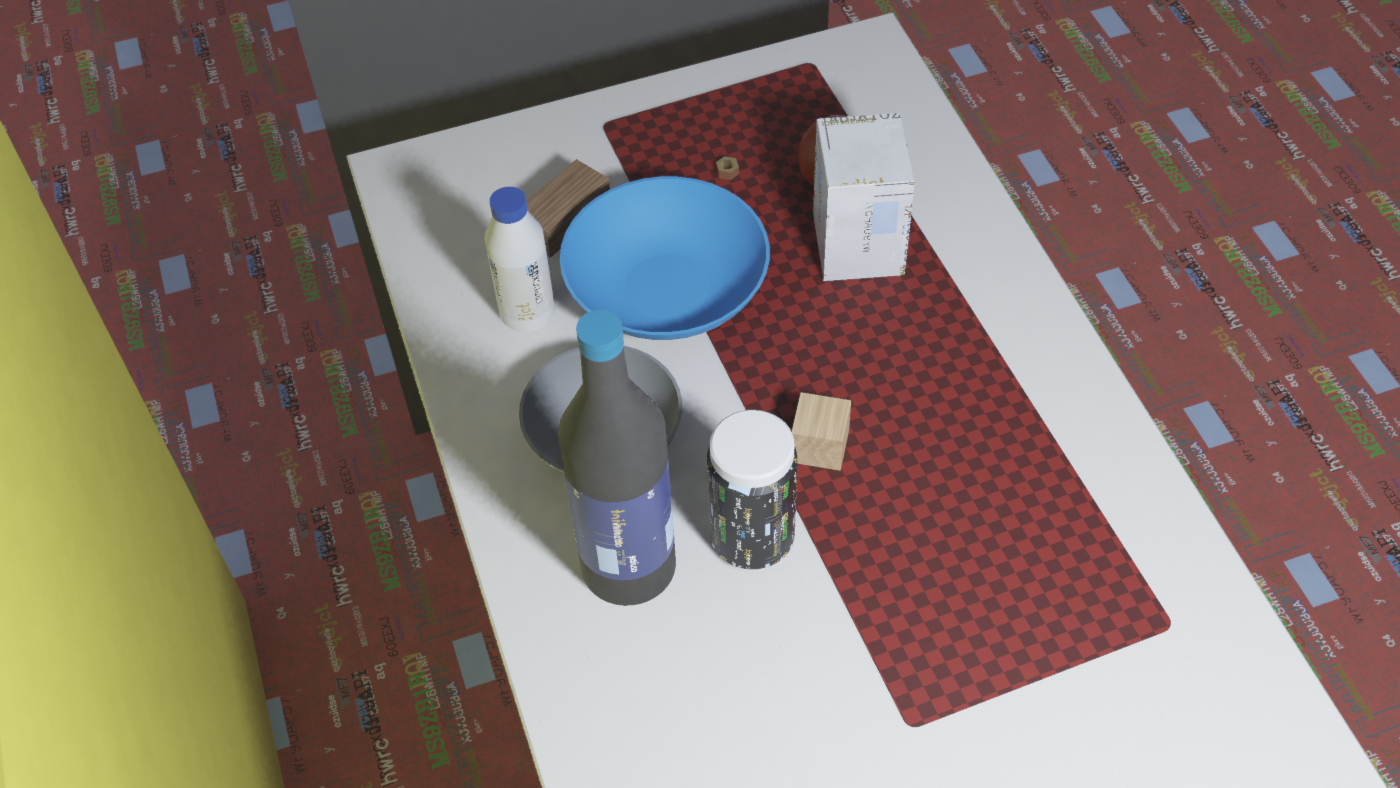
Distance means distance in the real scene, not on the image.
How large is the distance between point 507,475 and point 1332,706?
26.21 inches

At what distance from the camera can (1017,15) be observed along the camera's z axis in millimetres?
2752

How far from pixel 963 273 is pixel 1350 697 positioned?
901 mm

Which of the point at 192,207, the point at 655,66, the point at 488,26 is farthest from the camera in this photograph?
the point at 192,207

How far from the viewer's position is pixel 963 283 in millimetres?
1473

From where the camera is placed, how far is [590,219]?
147.6 cm

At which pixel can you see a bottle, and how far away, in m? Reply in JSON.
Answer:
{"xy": [518, 262], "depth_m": 1.380}

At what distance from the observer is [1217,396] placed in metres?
2.276

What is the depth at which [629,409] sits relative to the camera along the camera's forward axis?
1.120 m

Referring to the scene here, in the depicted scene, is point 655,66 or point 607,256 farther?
point 655,66

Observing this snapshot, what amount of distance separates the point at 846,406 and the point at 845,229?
17.2cm

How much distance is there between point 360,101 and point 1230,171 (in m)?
1.395

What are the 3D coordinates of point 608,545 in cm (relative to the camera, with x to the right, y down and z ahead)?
(-6.8, 11.2, 121.6)

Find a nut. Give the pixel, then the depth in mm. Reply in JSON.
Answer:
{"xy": [727, 172], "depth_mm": 1546}

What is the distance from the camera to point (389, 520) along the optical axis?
86.39 inches

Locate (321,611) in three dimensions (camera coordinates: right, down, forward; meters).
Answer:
(-0.487, 0.280, 2.115)

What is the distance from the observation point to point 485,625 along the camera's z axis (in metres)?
2.096

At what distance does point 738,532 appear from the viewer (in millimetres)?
1256

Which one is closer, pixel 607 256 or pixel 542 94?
pixel 607 256
